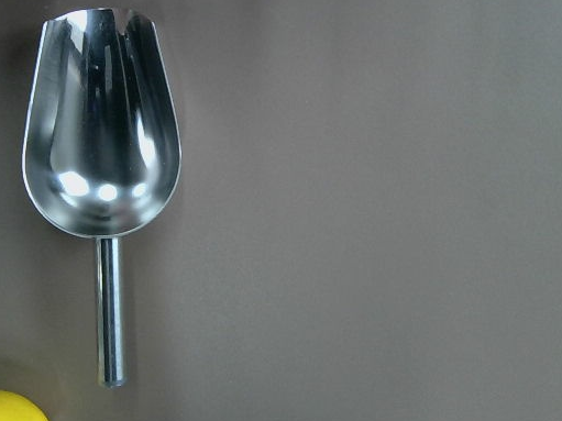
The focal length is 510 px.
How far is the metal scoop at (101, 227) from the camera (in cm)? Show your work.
Real span ≈ 24.0 cm
Opposite edges: (101, 9), (101, 383)
Apparent span = 383 - 9 = 374 px
Depth = focal length × real span / apparent span = 510 × 24.0 / 374 = 32.7 cm
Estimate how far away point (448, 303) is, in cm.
38.3
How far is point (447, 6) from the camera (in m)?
0.35
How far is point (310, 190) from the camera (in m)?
0.36
